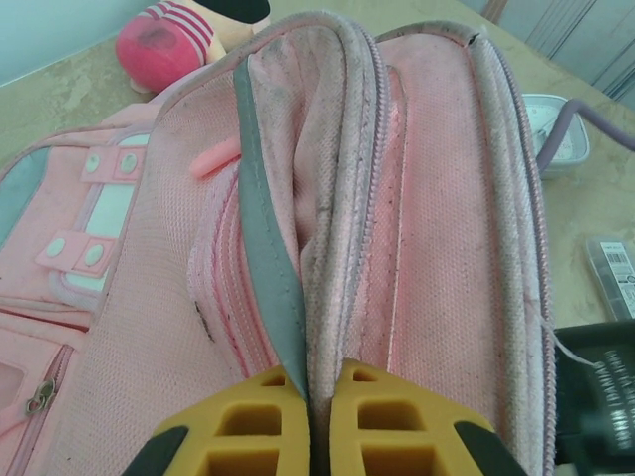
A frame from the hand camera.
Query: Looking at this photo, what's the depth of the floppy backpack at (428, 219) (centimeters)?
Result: Somewhere near 9.9 cm.
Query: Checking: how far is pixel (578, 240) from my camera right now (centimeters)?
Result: Pixel (578, 240) sits about 40.9 cm away.
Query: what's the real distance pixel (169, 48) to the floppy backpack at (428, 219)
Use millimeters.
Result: roughly 365 mm
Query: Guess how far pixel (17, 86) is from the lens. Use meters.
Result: 0.399 m from the camera.
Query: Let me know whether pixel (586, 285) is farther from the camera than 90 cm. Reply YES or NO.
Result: NO.
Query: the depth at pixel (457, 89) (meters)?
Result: Its depth is about 0.106 m.
